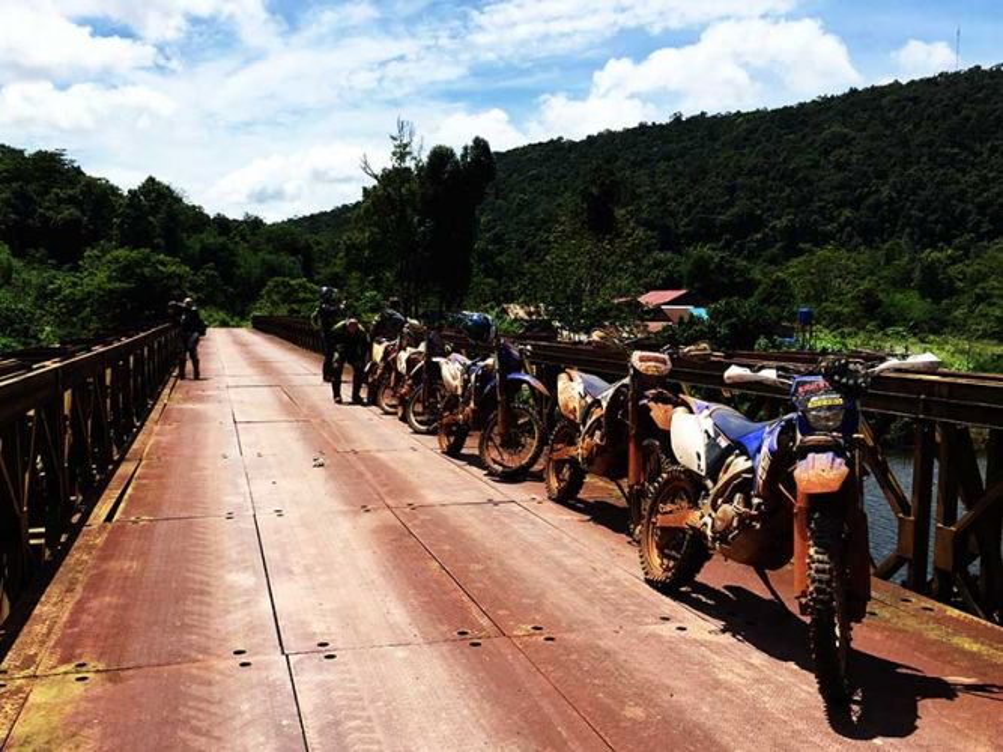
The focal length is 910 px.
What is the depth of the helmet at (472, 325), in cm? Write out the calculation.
Opposite edges: (455, 322), (493, 322)
Actual size ≈ 36.0 cm
Size in the image = 493 - 455 = 38 px
Distance from the camera = focal length · actual size / size in the image = 910 · 36.0 / 38 = 862.1 cm
